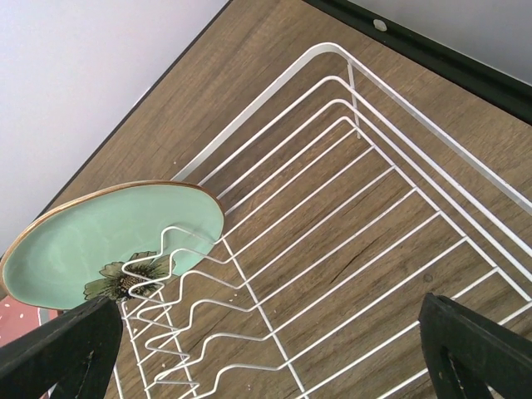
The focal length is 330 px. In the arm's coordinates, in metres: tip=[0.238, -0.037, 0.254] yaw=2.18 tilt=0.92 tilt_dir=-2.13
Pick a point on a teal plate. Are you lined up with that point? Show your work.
Teal plate: at (65, 261)
Where the gripper would land if lowered vertically: (389, 325)
Error right in the image ~ -0.247 m
Error up in the image ~ 0.052 m
Image right, in the arm's axes = (cos(yaw), sin(yaw)) = (cos(2.18), sin(2.18)) = (-0.572, 0.820)
Image up, in the arm's axes = (-sin(yaw), cos(yaw)) = (-0.820, -0.572)
Move = error right * image right + error up * image up = -0.247 * (-0.572, 0.820) + 0.052 * (-0.820, -0.572) = (0.099, -0.232) m
New position = tip + move = (0.238, -0.037) + (0.099, -0.232) = (0.337, -0.269) m
Length of the move = sqrt(0.099**2 + (-0.232)**2) = 0.252 m
Lined up (within 0.02 m)? 0.252 >= 0.02, so no
